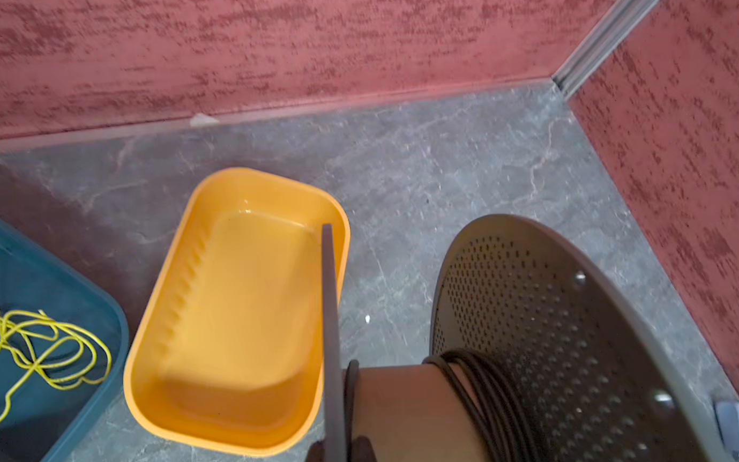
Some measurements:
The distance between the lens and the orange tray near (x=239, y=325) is 14.5in.
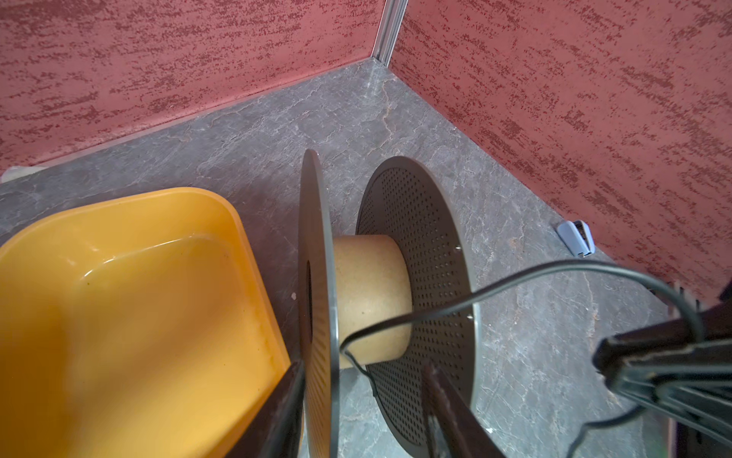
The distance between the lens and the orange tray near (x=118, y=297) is 9.5in.
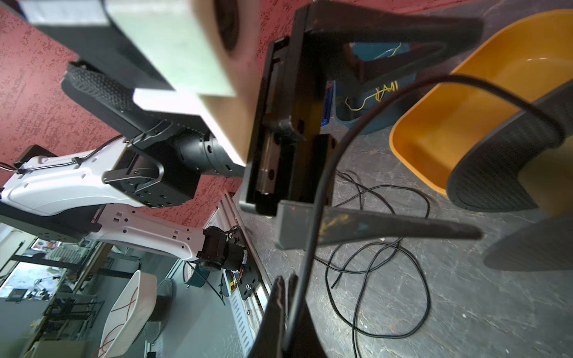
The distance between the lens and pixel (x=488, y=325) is 9.0in.
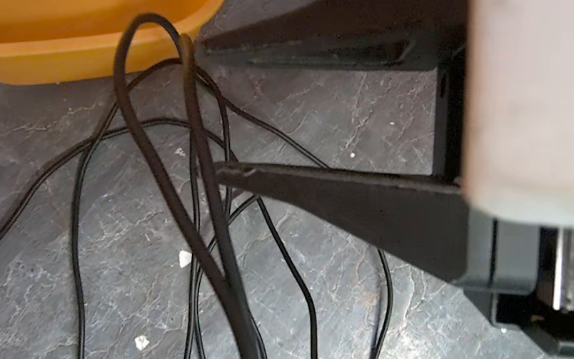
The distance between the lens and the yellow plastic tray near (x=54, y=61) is 8.9in.
